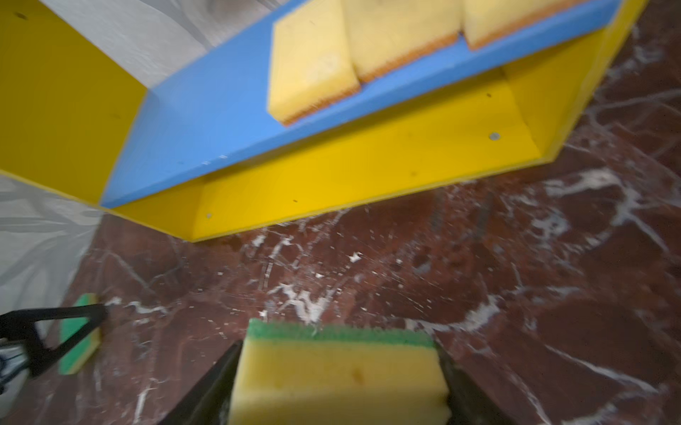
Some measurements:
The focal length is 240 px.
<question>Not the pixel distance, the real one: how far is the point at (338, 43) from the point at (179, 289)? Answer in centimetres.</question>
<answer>approximately 41 centimetres</answer>
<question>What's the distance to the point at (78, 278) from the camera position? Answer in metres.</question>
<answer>approximately 0.55 metres</answer>
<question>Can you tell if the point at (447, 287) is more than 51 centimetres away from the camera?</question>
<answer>no</answer>
